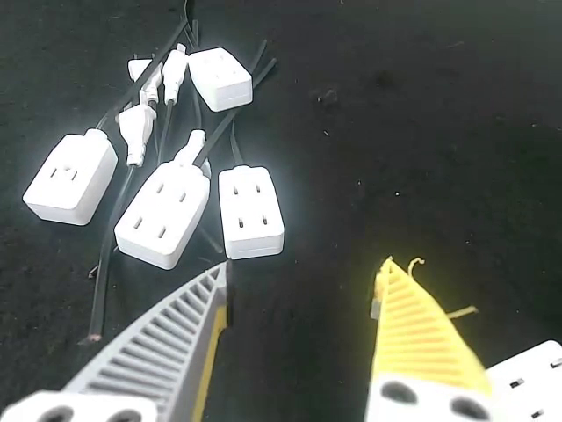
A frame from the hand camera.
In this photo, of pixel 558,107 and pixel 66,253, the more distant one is pixel 558,107.
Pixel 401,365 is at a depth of 8.6 centimeters.
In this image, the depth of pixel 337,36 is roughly 33.6 centimeters.
